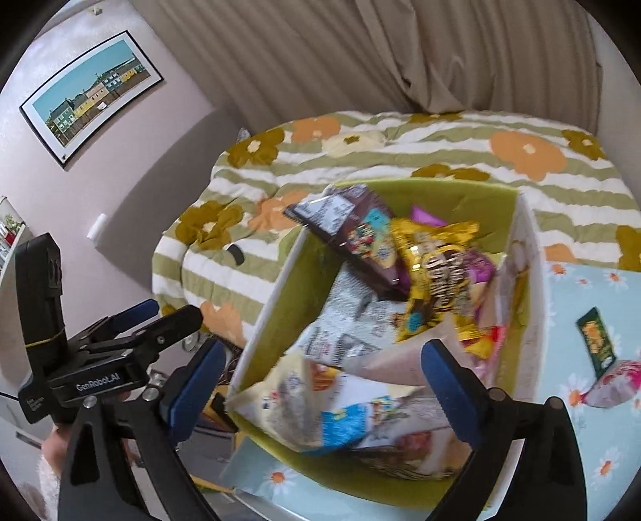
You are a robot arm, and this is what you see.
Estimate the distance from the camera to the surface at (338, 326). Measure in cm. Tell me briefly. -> About 21.6 centimeters from the camera.
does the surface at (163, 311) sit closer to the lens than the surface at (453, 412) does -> no
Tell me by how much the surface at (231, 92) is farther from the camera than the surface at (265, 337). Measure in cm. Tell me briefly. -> Something like 82.5 centimeters.
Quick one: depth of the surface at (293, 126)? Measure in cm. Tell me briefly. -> Estimated at 103.0 centimeters.
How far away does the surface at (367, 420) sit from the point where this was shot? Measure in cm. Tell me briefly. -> Its depth is about 14.6 centimeters.
